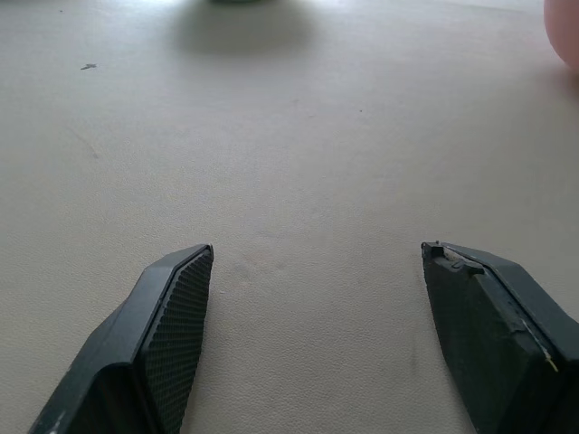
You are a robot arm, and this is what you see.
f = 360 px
Of pixel [216, 381] and pixel [347, 121], the one sitting further away is pixel [347, 121].
The 3D distance between pixel [468, 338] and pixel [90, 194] comes to 5.1 inches.
Comparing pixel [23, 333] and pixel [130, 168], the more distant object is pixel [130, 168].
From the lens, pixel [90, 194] is about 5.1 inches away.
